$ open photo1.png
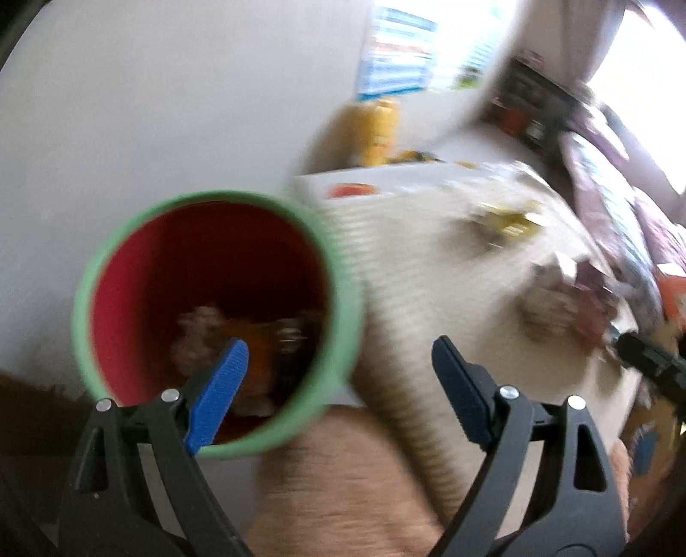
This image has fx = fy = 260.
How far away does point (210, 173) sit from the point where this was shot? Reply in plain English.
The camera's distance to point (210, 173) comes out to 41.7 centimetres.

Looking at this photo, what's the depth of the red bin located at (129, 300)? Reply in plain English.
The range from the camera to the red bin located at (129, 300) is 21.3 centimetres.

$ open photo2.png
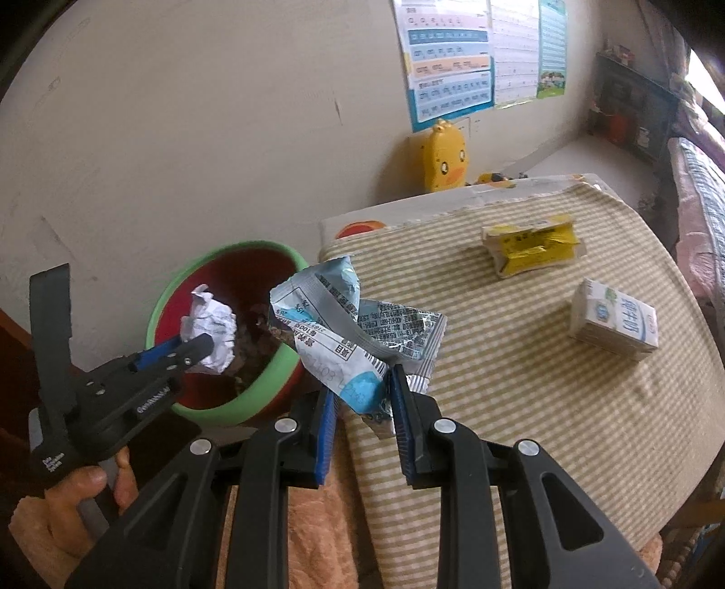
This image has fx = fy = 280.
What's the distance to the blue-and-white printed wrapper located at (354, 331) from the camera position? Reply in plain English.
The blue-and-white printed wrapper located at (354, 331) appears at a camera distance of 11.8 centimetres.

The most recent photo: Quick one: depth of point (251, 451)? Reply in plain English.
Looking through the camera, point (251, 451) is about 6.3 centimetres away.

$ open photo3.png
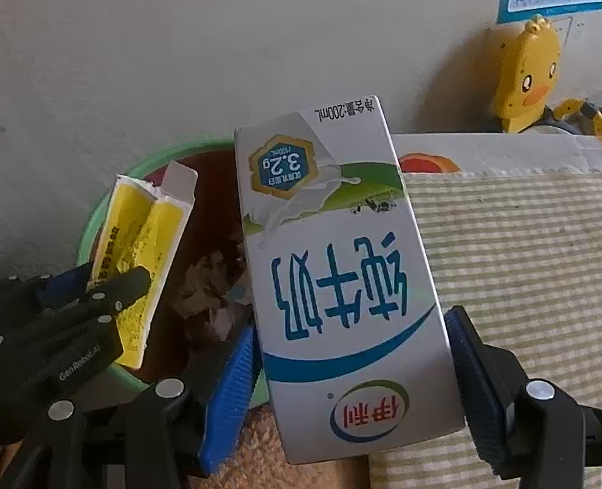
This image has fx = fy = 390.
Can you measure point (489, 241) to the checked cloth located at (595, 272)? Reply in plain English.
Measured in 3D, the distance from point (489, 241) to the checked cloth located at (595, 272) is 10.1 centimetres.

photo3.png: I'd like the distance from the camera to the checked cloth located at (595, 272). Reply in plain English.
From where the picture was taken, the checked cloth located at (595, 272) is about 25.6 centimetres away.

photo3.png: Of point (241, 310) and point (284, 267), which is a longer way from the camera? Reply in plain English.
Between point (284, 267) and point (241, 310), the one that lies farther from the camera is point (241, 310).

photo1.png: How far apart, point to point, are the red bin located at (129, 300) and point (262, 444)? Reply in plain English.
Going straight from the red bin located at (129, 300) to point (262, 444) covers 20.9 centimetres.

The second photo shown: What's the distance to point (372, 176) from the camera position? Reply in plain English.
Point (372, 176) is at a depth of 64.0 centimetres.

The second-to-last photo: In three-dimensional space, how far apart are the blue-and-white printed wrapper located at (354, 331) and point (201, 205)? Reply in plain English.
The distance from the blue-and-white printed wrapper located at (354, 331) to point (201, 205) is 48.0 centimetres.

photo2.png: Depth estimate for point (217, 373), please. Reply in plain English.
The distance between the lens and point (217, 373) is 21.9 centimetres.

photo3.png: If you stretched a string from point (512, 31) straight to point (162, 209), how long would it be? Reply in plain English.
Measured in 3D, the distance from point (512, 31) to point (162, 209) is 70.3 centimetres.

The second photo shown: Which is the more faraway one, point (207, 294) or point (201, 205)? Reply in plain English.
Seen from the camera, of point (207, 294) and point (201, 205) the further one is point (201, 205).

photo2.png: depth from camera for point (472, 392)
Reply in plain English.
The distance between the lens and point (472, 392) is 22.5 centimetres.

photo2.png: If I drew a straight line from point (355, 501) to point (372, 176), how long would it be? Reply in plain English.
Straight-line distance, point (355, 501) to point (372, 176): 66.0 centimetres.

